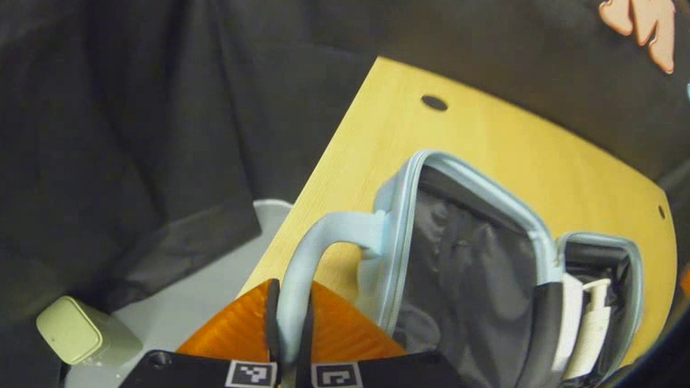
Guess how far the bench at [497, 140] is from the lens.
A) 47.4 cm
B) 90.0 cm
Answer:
A
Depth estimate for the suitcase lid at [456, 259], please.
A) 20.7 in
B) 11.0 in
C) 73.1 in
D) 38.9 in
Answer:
B
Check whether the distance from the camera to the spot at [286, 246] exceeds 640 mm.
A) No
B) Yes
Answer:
A
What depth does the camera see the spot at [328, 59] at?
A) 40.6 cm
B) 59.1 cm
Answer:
B
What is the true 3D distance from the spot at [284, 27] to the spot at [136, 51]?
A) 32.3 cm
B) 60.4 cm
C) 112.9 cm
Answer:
A
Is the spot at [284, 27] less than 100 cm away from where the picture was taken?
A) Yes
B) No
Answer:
A
